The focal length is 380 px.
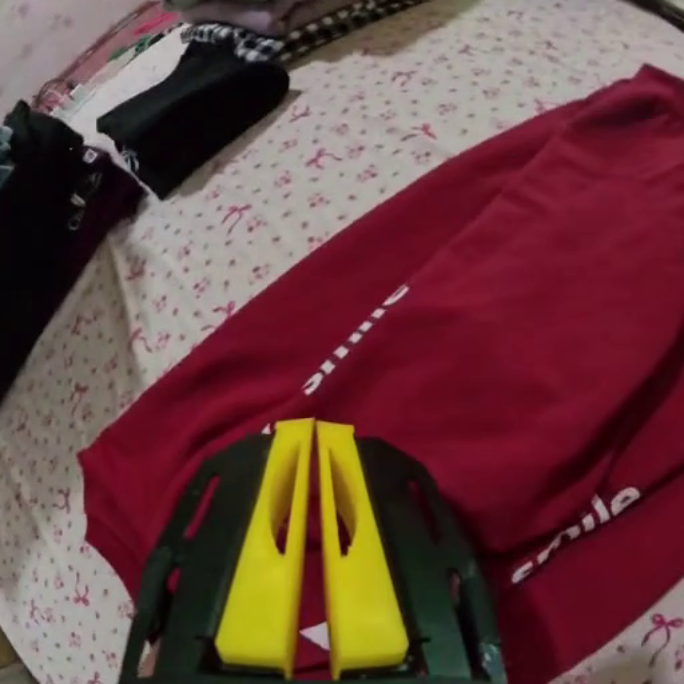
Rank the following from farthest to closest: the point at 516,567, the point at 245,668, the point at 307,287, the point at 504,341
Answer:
the point at 307,287
the point at 504,341
the point at 516,567
the point at 245,668

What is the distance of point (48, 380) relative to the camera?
13.35 inches

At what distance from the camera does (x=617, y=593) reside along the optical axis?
0.137 m

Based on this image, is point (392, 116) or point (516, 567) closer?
point (516, 567)

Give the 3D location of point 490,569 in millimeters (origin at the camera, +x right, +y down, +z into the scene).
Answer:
(79, 111, 159)

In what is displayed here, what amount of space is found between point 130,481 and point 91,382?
0.124 metres

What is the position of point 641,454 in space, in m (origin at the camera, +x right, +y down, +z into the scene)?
(0.166, 0.051, 0.163)

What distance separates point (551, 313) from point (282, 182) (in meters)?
0.247

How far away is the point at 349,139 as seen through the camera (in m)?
0.330

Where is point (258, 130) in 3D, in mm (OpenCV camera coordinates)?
(-85, -234, 379)

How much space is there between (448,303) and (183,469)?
0.676 feet

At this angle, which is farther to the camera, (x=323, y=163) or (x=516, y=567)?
(x=323, y=163)

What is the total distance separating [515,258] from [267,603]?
23.2cm

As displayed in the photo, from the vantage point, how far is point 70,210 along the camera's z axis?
1.133 ft

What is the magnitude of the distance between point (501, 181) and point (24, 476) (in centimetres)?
53.1

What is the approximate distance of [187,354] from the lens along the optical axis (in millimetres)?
274

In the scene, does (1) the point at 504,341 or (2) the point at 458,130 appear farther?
(2) the point at 458,130

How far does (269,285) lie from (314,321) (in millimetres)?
50

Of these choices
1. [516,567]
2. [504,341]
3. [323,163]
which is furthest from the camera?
[323,163]

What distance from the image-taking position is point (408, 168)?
0.970 feet

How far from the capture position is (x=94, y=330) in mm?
339

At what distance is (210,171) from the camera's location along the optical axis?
373 millimetres

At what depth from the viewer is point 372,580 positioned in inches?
2.57
